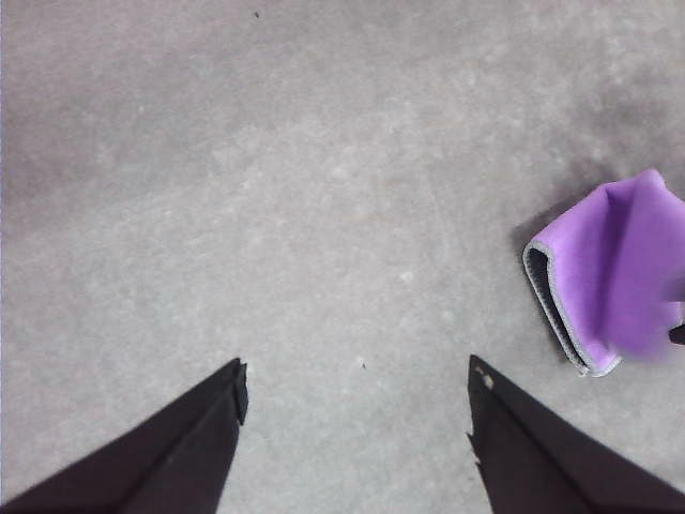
distance from camera to the spot at pixel (566, 161):
38.9 cm.
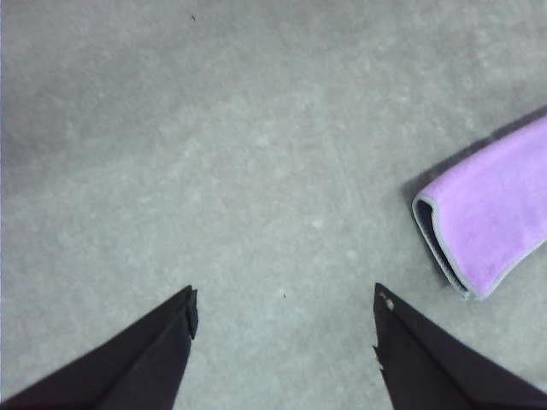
distance from camera to the spot at pixel (326, 130):
35.2 cm.
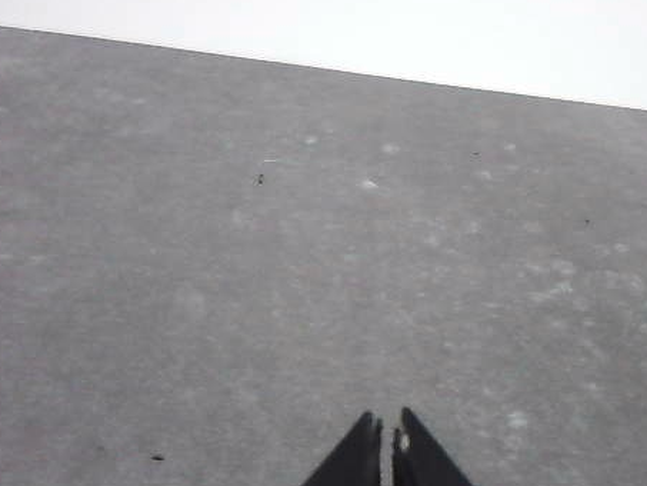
distance from camera to the spot at pixel (247, 129):
54.3 cm.
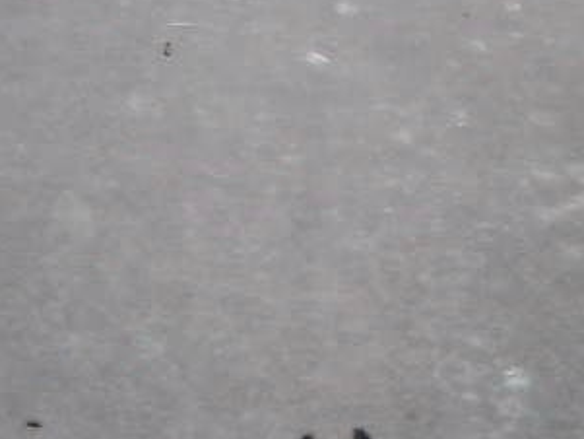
distance from camera to the spot at pixel (37, 168):
35.9 cm.
